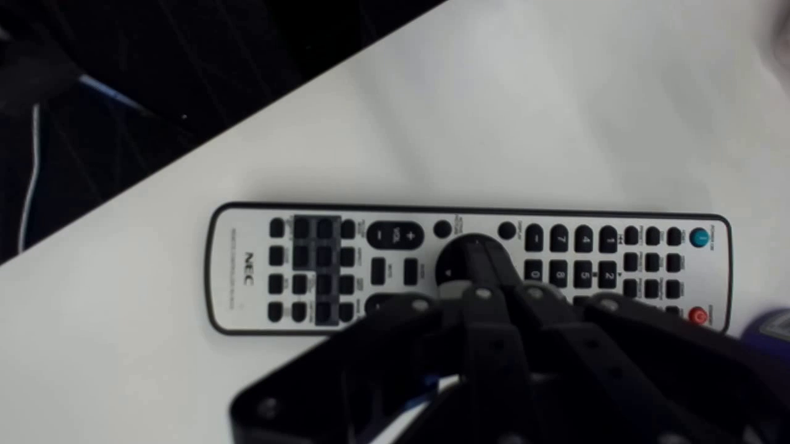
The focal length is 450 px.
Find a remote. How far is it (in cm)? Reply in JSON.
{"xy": [311, 263], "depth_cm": 17.6}
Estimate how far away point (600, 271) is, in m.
0.192
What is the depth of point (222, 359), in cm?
19.2
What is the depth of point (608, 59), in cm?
20.8
